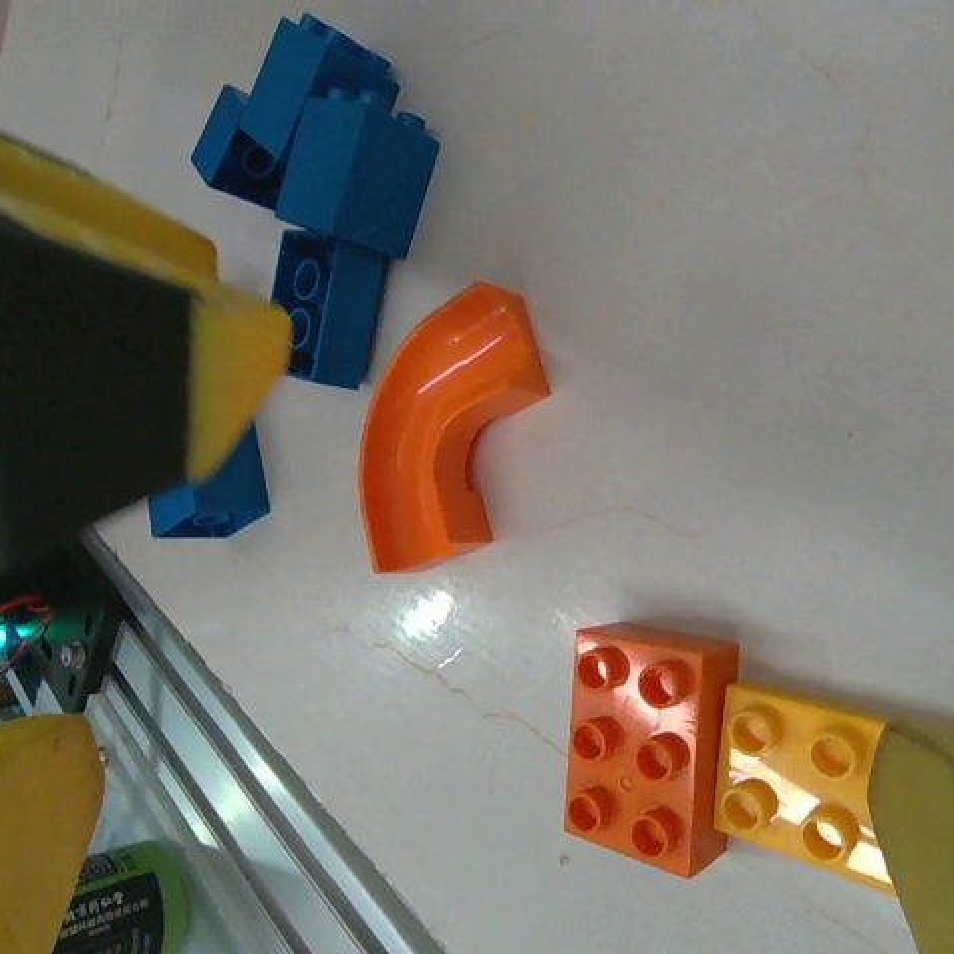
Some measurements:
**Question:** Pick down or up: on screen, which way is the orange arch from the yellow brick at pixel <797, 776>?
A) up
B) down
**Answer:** A

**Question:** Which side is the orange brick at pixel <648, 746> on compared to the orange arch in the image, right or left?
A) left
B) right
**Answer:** B

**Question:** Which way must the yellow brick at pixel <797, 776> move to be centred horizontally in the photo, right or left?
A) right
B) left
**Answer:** B

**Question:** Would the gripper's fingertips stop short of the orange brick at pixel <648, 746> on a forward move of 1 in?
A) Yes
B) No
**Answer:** A

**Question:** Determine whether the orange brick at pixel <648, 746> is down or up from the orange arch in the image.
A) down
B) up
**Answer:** A

